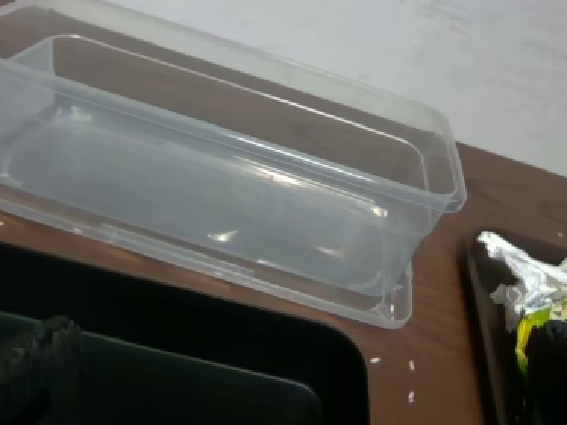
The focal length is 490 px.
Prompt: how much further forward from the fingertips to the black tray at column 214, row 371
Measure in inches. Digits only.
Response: 4.7

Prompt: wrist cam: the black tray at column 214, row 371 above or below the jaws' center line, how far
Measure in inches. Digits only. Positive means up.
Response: -5.5

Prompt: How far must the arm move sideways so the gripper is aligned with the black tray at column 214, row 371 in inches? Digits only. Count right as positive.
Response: -1.9

